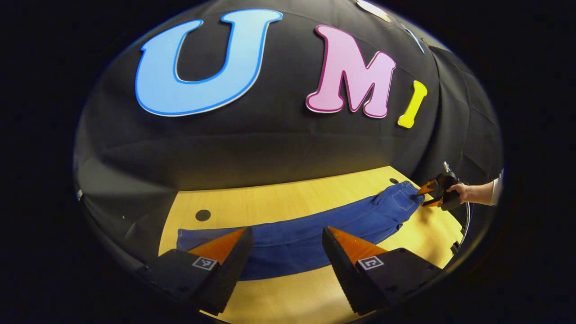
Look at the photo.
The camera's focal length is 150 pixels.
How far away does pixel (x=225, y=160) sit from the point where this was shot in inches?
14.5 inches
Tell me the distance from the viewpoint to pixel (x=398, y=233). In inches, please.
12.7 inches
distance camera the jeans near (x=315, y=229)
In inches, please.
14.1 inches
The wooden table near (x=278, y=198) or pixel (x=221, y=261): which one is farther away from the camera?
the wooden table near (x=278, y=198)
Which is nearer to the camera, would you say: pixel (x=345, y=226) or pixel (x=295, y=207)?
pixel (x=345, y=226)
What's the camera depth reading for pixel (x=180, y=219) in inches?
12.9 inches
How far does the camera sit from pixel (x=179, y=97) in inches?
7.5 inches
